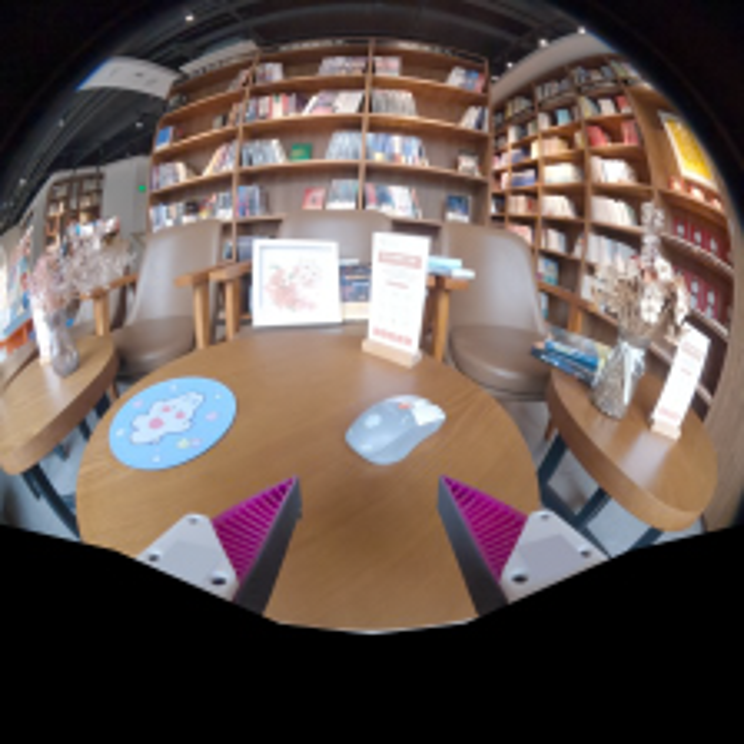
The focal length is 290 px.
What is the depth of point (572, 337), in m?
0.609
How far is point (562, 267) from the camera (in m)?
2.392
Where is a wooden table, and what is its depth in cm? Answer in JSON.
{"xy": [283, 466], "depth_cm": 27.8}
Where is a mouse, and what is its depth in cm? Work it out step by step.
Position in the image: (393, 426)
Edge pixels: (377, 405), (410, 447)
Span in pixels = √((410 − 377)² + (447 − 405)²) = 53 px
True span ≈ 5.8 cm
Distance from the camera = focal length × true span / span in pixels = 290 × 5.8 / 53 = 31.7 cm
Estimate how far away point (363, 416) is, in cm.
32.0
